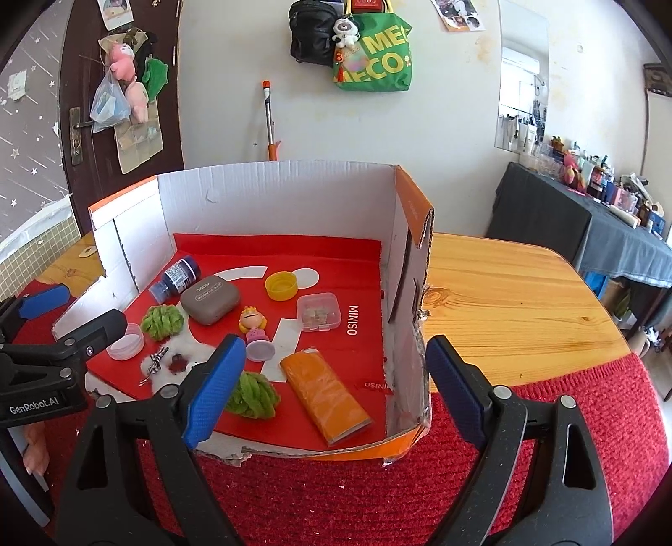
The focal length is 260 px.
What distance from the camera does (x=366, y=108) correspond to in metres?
0.856

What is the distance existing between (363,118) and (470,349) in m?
0.970

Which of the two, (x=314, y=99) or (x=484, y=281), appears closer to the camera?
(x=484, y=281)

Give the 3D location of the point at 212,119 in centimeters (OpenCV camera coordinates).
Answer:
(-55.0, -70.5, 92.6)

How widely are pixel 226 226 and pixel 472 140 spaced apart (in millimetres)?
1014

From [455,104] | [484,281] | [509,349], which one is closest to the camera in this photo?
[509,349]

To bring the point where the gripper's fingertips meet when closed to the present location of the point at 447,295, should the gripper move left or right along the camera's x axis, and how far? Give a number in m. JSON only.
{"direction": "right", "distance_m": 0.107}

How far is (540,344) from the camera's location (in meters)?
0.181

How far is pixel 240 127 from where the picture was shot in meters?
0.944

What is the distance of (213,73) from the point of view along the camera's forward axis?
0.800m

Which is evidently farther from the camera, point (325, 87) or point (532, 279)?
point (325, 87)

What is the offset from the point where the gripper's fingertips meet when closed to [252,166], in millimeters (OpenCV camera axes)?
(-85, -149, 112)

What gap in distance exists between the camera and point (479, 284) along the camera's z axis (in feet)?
0.824

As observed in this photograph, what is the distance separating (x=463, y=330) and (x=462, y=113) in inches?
39.04

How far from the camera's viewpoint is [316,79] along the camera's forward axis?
81.0cm

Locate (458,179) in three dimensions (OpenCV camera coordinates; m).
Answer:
(0.518, -0.404, 0.950)

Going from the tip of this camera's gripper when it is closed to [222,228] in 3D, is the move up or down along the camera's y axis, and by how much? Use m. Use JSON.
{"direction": "up", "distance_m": 0.091}

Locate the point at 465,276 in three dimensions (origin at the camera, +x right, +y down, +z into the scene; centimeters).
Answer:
(14.5, 0.1, 26.3)

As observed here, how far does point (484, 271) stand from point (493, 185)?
91.4cm

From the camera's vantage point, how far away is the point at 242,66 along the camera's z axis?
30.94 inches

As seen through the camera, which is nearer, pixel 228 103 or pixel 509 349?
pixel 509 349

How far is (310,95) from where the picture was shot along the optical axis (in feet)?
2.795

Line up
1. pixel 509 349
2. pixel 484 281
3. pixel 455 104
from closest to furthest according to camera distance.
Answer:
pixel 509 349 < pixel 484 281 < pixel 455 104

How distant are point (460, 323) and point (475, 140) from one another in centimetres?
98.2

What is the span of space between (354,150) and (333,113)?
0.179 m

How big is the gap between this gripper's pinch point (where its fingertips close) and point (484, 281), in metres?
0.212

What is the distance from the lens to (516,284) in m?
0.257
